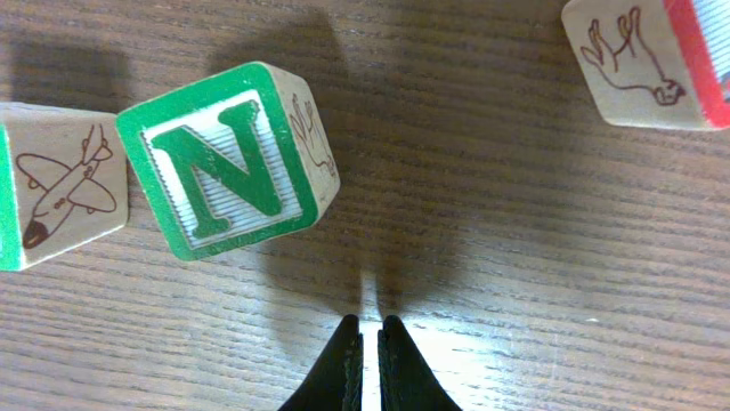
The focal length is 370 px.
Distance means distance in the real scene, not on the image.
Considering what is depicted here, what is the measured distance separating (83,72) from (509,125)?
10.7 cm

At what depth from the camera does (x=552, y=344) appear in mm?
103

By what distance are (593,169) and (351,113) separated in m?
0.061

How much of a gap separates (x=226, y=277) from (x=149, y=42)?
0.208ft

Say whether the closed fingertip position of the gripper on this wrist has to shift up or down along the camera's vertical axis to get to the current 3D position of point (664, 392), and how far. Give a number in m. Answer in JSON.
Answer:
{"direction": "down", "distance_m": 0.019}

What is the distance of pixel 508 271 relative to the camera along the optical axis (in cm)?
9.9

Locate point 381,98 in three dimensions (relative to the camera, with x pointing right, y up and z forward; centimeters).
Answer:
(0.3, 2.6, 9.0)

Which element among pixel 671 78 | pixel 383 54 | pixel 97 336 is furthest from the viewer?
pixel 97 336

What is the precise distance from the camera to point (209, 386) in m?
0.113

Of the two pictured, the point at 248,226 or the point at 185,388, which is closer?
the point at 248,226

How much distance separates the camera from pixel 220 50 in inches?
3.53

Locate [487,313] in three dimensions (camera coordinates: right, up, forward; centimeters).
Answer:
(3.3, -2.9, 10.2)

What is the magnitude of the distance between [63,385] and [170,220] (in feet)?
0.309

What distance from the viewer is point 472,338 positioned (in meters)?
0.104

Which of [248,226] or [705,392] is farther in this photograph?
[705,392]

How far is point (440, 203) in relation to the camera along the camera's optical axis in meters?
0.095

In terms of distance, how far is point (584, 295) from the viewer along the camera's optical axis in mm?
99

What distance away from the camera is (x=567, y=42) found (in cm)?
8.5

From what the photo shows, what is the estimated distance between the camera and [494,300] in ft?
0.330

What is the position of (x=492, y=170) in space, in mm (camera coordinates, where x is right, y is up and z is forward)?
(31, 9, 93)

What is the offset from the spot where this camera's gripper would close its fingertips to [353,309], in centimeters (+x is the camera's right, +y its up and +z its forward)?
(-0.3, 0.5, 0.9)

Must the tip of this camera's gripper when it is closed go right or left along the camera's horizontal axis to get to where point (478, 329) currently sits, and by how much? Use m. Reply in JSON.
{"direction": "right", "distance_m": 0.032}

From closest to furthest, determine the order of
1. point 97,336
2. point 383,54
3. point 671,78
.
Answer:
point 671,78 → point 383,54 → point 97,336

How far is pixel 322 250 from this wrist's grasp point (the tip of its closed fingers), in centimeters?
2.5

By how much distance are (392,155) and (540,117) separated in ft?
0.120

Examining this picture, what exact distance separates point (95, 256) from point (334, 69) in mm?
86
